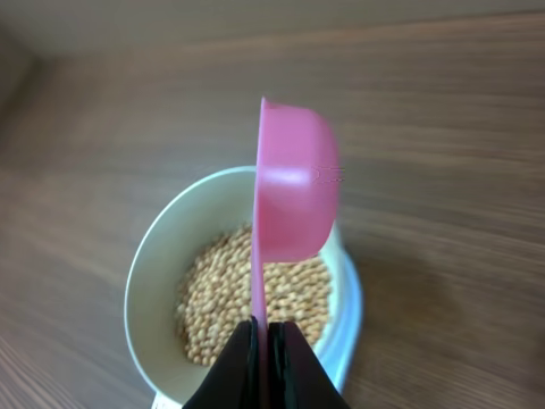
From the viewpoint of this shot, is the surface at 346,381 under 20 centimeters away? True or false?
false

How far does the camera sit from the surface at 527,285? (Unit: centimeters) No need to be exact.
Close to 26 centimeters.

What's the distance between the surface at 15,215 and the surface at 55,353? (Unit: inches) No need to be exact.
About 11 inches apart.

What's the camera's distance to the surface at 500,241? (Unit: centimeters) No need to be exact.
Looks like 28 centimeters.

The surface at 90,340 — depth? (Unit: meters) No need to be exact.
It's roughly 0.41 meters from the lens.

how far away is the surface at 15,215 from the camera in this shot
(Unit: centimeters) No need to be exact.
Close to 59 centimeters.

